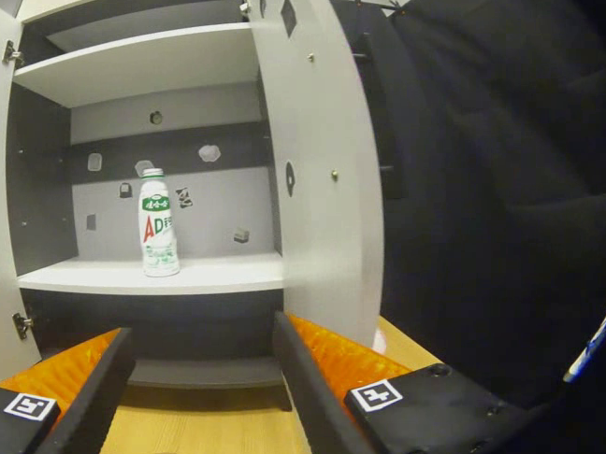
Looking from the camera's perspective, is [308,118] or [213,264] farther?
[213,264]

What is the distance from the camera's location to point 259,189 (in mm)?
728

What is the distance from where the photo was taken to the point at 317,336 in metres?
0.135

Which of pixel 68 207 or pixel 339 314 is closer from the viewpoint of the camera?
pixel 339 314

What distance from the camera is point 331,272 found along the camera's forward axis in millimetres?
234

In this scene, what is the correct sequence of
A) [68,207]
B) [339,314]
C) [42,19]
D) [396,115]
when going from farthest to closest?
[396,115] → [68,207] → [42,19] → [339,314]

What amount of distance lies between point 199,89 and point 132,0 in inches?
12.91

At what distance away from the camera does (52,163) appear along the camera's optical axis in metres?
0.474

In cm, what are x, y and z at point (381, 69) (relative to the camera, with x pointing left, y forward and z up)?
(-34.2, 94.6, 61.9)

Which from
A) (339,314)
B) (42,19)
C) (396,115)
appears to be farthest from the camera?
(396,115)

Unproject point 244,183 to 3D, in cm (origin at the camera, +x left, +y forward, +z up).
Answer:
(14.2, 71.7, 12.1)

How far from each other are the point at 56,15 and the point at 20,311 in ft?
2.219

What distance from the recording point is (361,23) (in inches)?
36.75

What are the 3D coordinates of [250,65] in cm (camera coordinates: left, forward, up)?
(8.2, 52.1, 36.8)

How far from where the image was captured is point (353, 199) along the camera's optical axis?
0.184 m

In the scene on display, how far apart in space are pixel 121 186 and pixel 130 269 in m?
0.267

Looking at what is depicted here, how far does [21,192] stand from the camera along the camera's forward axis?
1.194 ft

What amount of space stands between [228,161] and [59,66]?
18.21 inches

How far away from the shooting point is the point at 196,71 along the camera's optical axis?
497 mm

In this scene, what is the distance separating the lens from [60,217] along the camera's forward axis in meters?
0.520

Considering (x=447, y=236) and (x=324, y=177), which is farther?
(x=447, y=236)

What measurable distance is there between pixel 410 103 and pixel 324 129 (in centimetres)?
95.5

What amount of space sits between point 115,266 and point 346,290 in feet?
1.740
